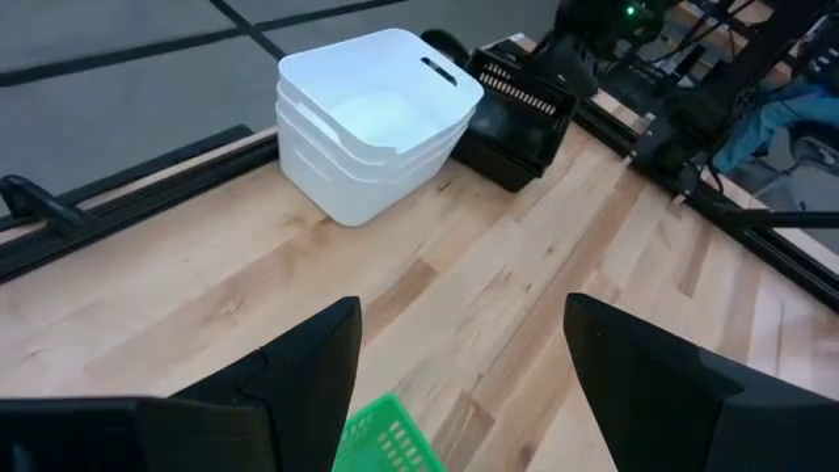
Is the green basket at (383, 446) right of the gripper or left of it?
left
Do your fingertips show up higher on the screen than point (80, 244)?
no
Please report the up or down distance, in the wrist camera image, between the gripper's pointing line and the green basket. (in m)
down by 0.215 m
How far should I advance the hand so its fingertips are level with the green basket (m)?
0.165 m
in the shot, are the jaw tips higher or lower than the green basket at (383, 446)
higher
